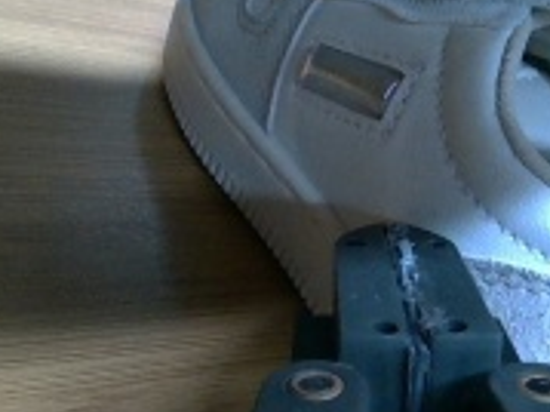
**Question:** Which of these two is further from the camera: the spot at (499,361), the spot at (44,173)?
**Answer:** the spot at (44,173)

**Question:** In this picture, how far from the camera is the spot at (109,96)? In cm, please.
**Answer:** about 16.1cm

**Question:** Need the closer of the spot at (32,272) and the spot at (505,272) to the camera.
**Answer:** the spot at (505,272)

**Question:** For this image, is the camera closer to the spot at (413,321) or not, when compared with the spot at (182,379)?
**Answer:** yes

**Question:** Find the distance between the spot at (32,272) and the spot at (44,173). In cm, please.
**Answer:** about 2.5cm

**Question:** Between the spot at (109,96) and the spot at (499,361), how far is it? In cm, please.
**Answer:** about 11.6cm

